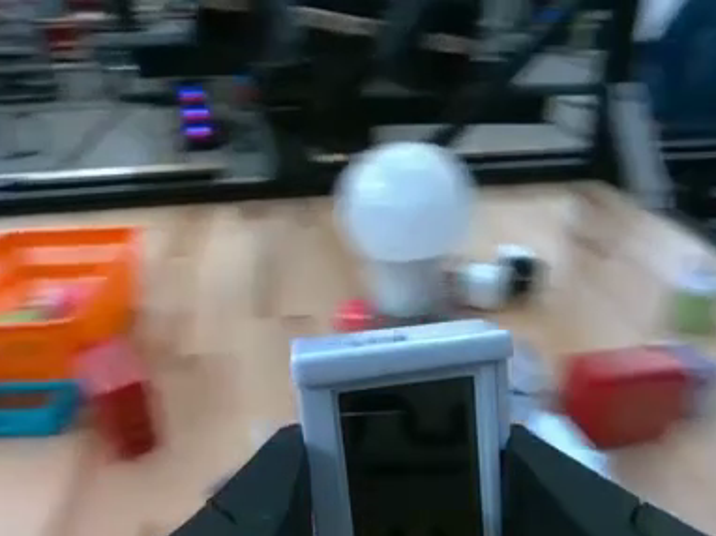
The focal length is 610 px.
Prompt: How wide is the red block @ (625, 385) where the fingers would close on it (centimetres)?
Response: 6 cm

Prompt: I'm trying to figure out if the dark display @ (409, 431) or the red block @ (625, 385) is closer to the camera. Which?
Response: the dark display

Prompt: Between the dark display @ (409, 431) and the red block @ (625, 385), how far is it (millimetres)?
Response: 241 mm

